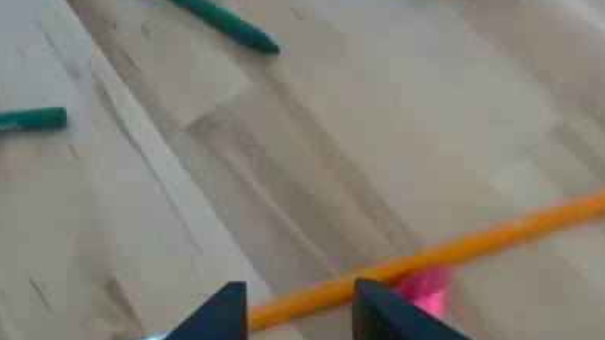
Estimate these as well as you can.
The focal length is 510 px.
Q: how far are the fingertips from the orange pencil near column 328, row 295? 6.4 centimeters
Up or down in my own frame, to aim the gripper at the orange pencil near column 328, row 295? down
